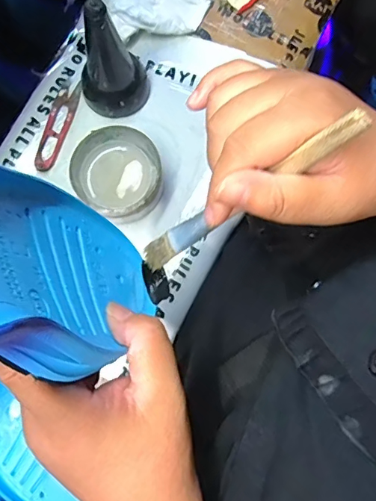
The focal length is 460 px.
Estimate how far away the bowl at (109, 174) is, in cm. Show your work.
Opposite edges: (117, 125), (117, 223)
Actual span ≈ 9.2 cm
Span in pixels = 223 - 125 = 98 px
Distance = focal length × actual span / span in pixels = 460 × 9.2 / 98 = 43.2 cm
